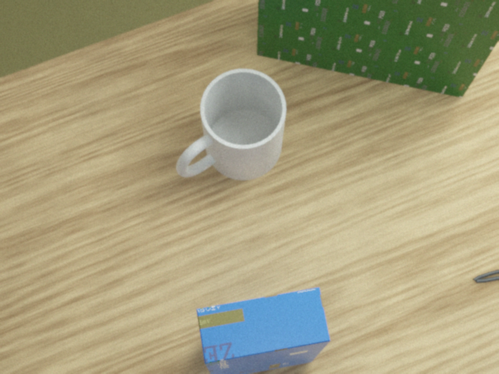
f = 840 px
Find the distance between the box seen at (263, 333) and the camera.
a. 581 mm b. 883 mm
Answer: a. 581 mm
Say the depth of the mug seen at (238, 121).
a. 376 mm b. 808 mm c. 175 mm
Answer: b. 808 mm
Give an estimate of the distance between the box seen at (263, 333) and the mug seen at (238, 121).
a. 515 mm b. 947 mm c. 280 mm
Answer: c. 280 mm
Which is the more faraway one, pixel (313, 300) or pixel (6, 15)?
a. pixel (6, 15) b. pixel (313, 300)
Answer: a. pixel (6, 15)
